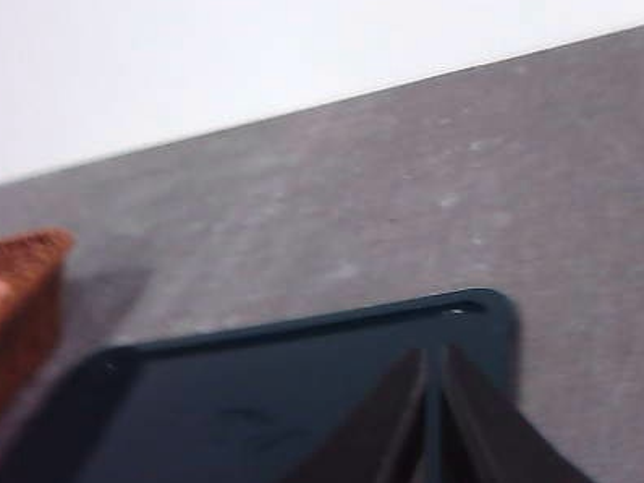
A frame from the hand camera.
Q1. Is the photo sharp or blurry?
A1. The photo is blurry, with little fine detail visible.

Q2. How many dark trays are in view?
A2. There is one dark tray in view.

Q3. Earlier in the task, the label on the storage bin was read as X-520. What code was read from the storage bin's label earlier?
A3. X-520

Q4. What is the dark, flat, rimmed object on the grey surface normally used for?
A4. Holding or carrying things

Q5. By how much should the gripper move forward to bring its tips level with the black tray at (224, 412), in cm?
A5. 19.3

